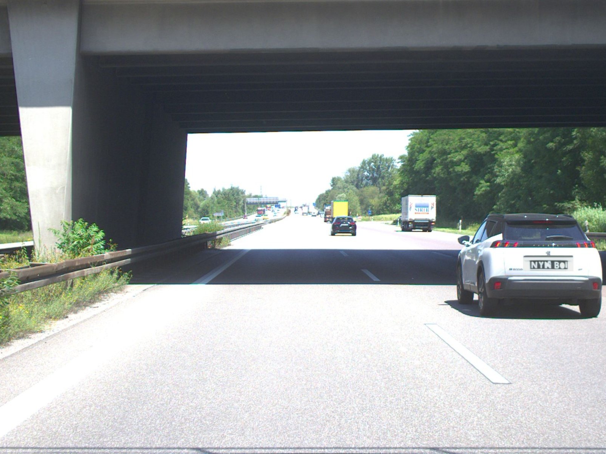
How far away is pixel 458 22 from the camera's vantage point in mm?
26994

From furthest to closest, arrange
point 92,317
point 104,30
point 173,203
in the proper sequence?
point 173,203, point 104,30, point 92,317

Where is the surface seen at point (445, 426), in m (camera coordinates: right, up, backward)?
(1.02, -1.42, -9.31)

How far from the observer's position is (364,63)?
29.8 m

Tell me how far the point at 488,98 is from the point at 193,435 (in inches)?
1318

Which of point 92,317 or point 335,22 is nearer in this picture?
point 92,317

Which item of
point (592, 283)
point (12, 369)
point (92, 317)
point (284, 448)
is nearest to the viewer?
point (284, 448)

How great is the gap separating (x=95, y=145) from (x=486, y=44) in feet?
28.1

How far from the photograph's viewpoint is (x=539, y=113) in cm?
4698

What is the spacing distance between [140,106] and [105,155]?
18.3 ft

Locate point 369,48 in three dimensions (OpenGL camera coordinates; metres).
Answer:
(1.37, 3.67, -26.84)

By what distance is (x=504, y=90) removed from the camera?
41283mm

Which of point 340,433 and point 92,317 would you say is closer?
point 340,433

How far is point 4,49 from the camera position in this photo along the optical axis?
1039 inches

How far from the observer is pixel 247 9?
87.6ft

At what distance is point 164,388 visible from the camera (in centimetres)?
1141

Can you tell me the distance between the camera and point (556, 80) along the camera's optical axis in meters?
38.0

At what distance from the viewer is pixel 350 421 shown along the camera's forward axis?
31.2 feet

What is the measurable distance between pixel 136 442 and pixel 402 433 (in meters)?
1.85

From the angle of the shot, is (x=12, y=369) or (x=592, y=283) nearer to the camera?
(x=12, y=369)

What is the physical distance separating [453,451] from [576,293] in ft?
29.7

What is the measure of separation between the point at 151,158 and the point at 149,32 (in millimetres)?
11310

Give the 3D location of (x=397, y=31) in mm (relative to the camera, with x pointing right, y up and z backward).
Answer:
(1972, 4024, -26898)
